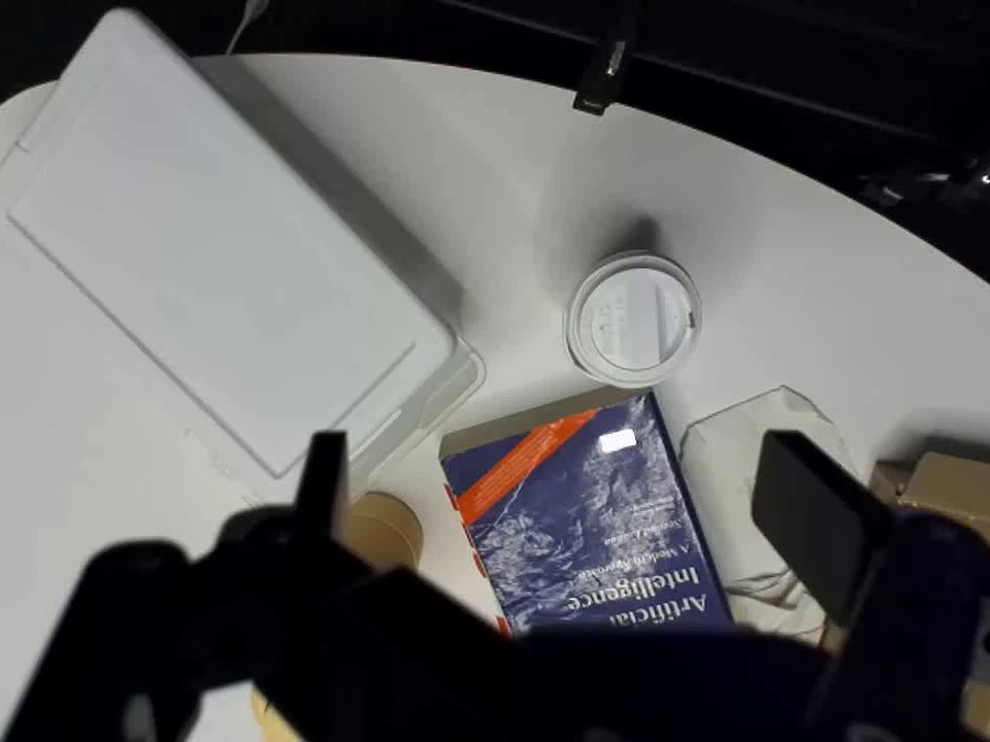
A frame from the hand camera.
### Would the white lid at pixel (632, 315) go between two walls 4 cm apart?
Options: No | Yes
No

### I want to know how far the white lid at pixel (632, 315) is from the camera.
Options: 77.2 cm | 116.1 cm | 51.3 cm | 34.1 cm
51.3 cm

